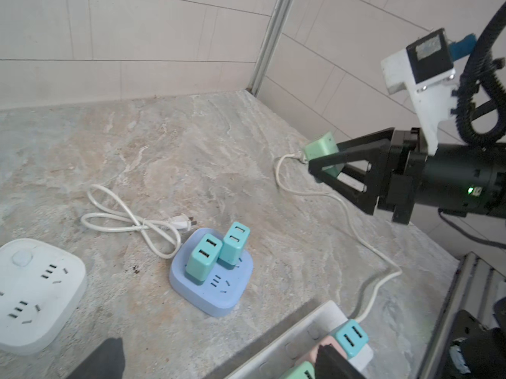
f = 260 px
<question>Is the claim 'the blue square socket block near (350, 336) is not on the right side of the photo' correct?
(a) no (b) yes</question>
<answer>(a) no</answer>
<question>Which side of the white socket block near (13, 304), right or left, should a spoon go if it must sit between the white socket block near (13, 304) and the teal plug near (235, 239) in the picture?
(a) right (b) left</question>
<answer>(a) right</answer>
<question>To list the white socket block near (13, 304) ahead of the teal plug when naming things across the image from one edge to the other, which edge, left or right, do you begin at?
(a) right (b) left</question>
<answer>(b) left</answer>
